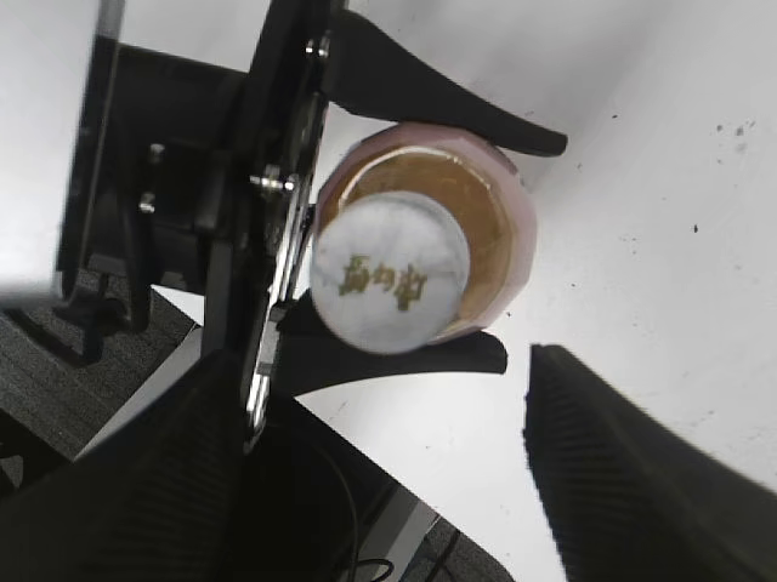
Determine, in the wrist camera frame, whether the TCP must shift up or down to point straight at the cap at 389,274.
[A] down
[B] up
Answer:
B
